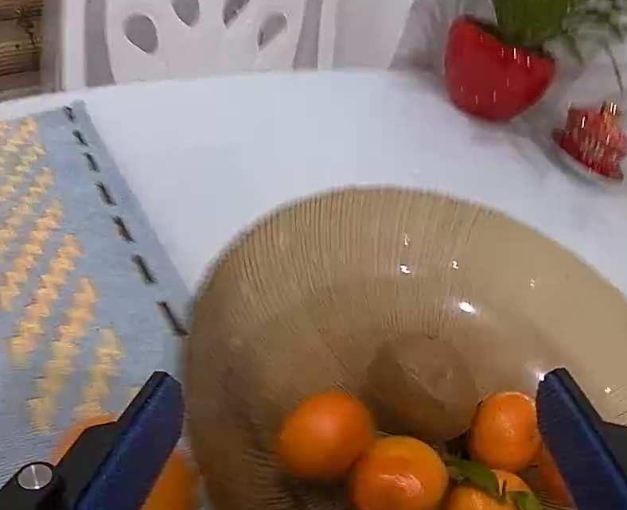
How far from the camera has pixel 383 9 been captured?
0.64 metres

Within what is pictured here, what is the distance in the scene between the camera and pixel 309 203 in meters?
0.25

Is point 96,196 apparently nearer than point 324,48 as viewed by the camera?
Yes

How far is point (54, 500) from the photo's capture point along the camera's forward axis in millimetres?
68

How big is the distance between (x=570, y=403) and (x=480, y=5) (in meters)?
0.72

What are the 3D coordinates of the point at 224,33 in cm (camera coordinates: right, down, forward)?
(-11.4, -27.1, 55.9)

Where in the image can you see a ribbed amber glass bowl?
(516, 246)

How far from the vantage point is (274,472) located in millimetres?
209

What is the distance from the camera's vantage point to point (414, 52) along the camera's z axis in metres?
0.66

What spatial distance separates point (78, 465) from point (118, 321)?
0.19 meters

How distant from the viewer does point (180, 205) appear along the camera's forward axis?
338 mm

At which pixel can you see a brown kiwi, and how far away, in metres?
(421, 385), 0.219 metres

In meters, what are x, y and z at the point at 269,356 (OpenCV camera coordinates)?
(-0.022, 0.048, 0.233)

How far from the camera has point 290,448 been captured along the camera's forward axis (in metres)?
0.19

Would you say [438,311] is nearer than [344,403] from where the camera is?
No

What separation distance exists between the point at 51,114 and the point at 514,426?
423 mm

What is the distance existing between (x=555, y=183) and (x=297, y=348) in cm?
43.5

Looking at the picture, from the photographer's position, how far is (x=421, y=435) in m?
0.22

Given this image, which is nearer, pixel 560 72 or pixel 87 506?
pixel 87 506
